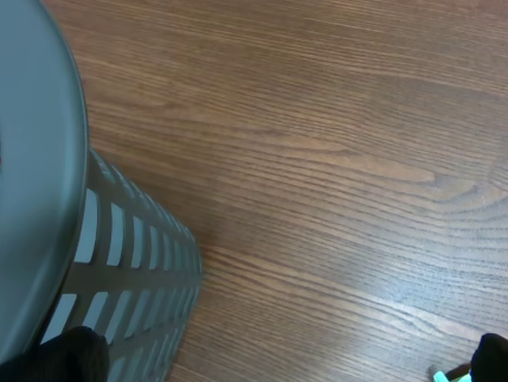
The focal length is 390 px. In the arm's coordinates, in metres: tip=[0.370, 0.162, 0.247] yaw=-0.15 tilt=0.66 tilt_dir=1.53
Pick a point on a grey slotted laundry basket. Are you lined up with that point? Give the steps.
Grey slotted laundry basket: pixel (50, 250)
Where the gripper would land if lowered vertically: (310, 309)
Gap right in the picture ~ -0.047 m
Gap up in the picture ~ 0.022 m
Picture right, in the arm's axes = (cos(yaw), sin(yaw)) = (cos(-0.15), sin(-0.15)) = (0.989, -0.149)
Picture up, in the arm's axes = (-sin(yaw), cos(yaw)) = (0.149, 0.989)
Move = gap right * picture right + gap up * picture up = -0.047 * (0.989, -0.149) + 0.022 * (0.149, 0.989) = (-0.043, 0.029) m
Goal = tip + move = (0.370, 0.162) + (-0.043, 0.029) = (0.327, 0.191) m
Length of the move = sqrt((-0.043)**2 + 0.029**2) = 0.052 m
Lined up (within 0.02 m)? 0.052 >= 0.02, so no
